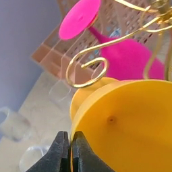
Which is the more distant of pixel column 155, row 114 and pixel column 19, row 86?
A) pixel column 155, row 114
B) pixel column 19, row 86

B

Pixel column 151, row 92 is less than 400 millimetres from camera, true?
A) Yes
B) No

A

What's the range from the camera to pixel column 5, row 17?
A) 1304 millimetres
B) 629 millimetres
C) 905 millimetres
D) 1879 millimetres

C

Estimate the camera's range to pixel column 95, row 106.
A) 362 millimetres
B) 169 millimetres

B

